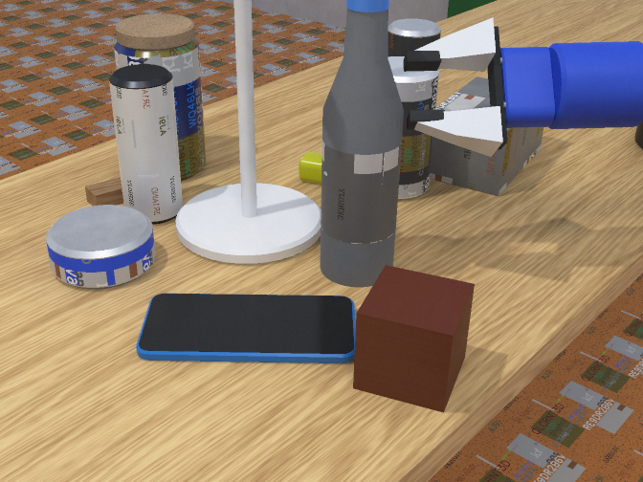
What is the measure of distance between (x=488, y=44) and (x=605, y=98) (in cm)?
9.1

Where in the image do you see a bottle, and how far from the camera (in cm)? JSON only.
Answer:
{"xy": [361, 153], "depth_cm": 60.1}

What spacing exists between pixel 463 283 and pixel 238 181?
33.1 centimetres

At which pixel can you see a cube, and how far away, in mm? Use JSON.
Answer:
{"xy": [412, 337], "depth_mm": 516}

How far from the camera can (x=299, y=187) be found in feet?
2.66

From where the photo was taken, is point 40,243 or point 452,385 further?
point 40,243

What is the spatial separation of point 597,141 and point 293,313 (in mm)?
473

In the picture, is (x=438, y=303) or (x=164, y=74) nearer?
(x=438, y=303)

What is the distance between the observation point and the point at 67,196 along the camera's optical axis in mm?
787

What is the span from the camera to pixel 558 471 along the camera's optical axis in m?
1.50

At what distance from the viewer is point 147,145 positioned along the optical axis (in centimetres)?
70.0

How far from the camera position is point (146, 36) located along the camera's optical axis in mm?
738

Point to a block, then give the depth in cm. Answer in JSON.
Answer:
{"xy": [105, 192], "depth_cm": 76.1}

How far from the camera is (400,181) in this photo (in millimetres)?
774

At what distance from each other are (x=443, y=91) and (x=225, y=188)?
0.39 metres

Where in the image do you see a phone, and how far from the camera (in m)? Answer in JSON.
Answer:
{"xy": [249, 328], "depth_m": 0.596}

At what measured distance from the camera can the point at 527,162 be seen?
86.2 centimetres

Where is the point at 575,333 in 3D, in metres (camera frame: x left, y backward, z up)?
(-0.197, -0.649, -0.072)

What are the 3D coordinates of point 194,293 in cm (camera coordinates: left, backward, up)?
(10.0, -64.9, -4.1)

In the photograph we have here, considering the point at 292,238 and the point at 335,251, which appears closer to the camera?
the point at 335,251

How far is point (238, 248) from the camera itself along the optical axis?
2.237ft
